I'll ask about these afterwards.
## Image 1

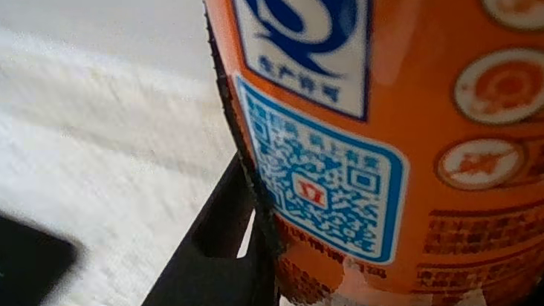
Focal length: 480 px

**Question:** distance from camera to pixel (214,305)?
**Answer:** 2.8in

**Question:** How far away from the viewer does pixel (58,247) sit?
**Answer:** 8.6in

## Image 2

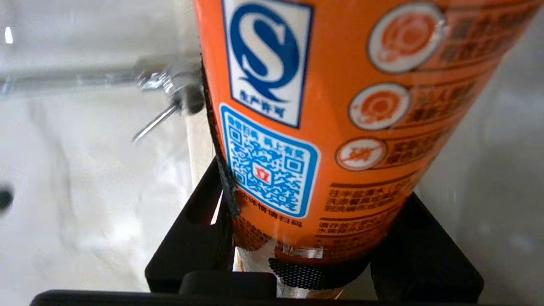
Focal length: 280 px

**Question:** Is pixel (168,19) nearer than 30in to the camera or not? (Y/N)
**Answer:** Y

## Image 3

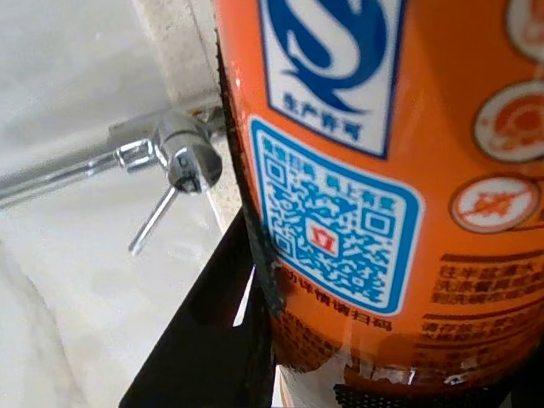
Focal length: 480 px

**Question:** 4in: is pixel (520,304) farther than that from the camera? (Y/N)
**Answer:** N

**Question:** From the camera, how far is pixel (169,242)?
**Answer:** 22.9in

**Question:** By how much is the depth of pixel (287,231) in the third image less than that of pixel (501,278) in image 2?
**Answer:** 10.1in

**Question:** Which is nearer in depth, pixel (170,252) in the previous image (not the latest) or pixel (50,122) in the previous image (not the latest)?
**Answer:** Pixel (170,252) in the previous image (not the latest)

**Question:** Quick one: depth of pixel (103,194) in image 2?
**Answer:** 21.6in

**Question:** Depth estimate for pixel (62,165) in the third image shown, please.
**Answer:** 16.5in

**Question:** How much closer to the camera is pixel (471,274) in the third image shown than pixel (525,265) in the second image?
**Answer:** 9.4in

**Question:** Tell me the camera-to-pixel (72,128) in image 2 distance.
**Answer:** 17.4in

